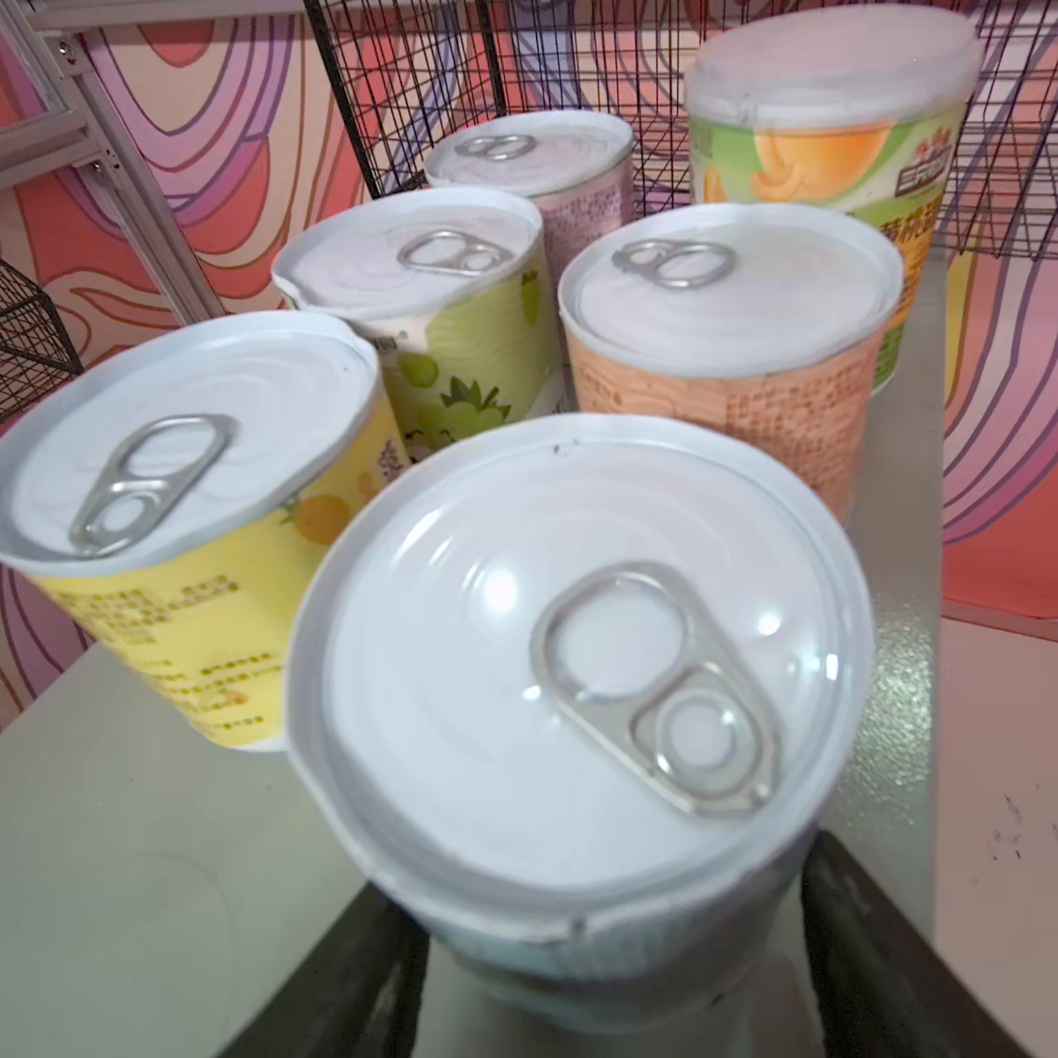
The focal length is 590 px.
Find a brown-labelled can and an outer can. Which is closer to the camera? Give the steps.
Brown-labelled can: pixel (725, 310), depth ≈ 12.7 cm
Outer can: pixel (190, 597), depth ≈ 10.2 cm
Depths: 10.2 < 12.7
Closer to the camera: outer can
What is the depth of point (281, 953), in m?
0.11
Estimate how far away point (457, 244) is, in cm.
16.5
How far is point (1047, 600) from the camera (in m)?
0.54
